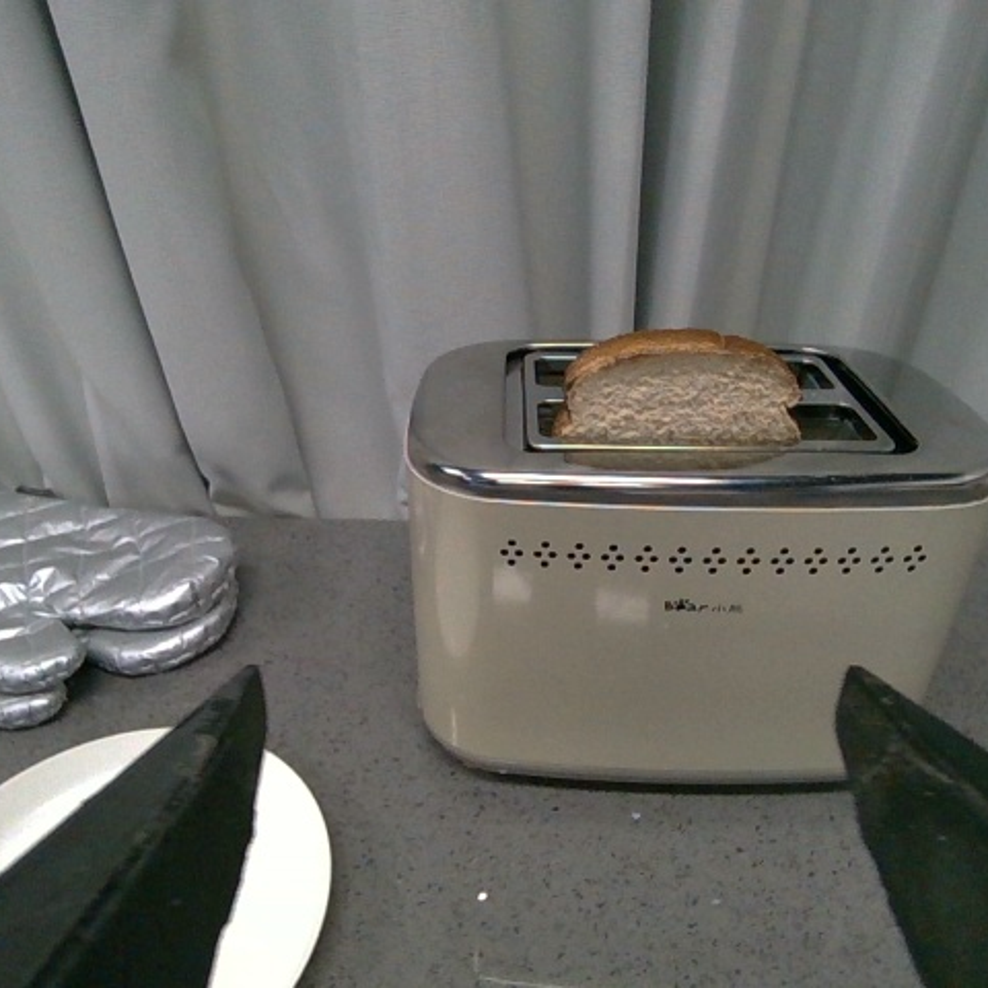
Aligning the claw with the plate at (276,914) in the gripper's own frame takes 91 millimetres left and 260 millimetres down.
To grasp the bread at (653,385), the jaws have to slide right.
Moving straight along its axis, the tool tip reaches the level of the bread at (653,385) after 234 millimetres.
Distance from the claw tips to the toaster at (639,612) is estimated at 254 millimetres.
